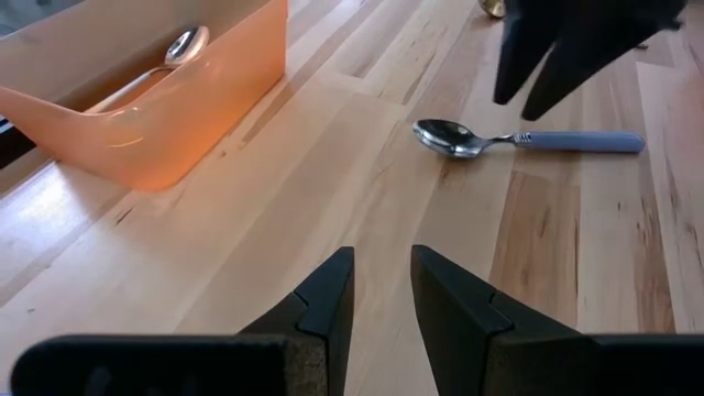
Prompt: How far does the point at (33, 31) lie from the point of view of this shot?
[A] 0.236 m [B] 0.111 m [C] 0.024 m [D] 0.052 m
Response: A

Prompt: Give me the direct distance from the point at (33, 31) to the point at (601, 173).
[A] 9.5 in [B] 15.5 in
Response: B

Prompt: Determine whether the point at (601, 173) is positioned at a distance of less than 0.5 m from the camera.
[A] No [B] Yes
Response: B

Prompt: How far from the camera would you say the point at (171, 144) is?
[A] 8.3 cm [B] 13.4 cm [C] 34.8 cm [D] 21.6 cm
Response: D

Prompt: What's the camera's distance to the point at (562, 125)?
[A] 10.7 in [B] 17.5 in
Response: A

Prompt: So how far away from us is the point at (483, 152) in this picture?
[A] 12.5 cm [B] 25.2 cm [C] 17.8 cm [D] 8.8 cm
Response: B

